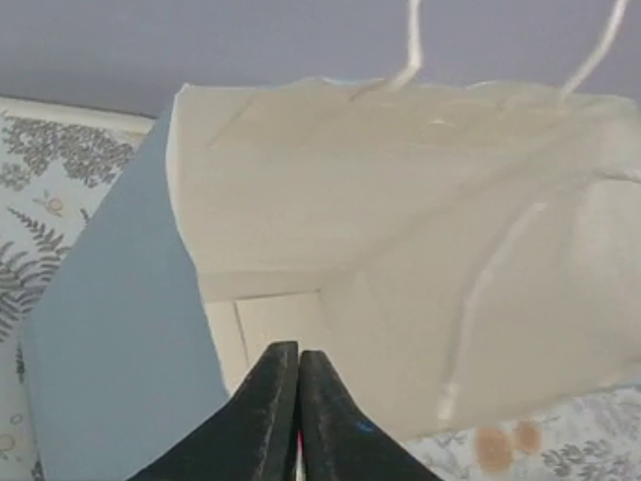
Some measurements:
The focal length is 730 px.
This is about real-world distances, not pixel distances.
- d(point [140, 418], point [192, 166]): 9 cm
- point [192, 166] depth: 27 cm
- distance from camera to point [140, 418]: 26 cm
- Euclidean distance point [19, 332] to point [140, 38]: 19 cm
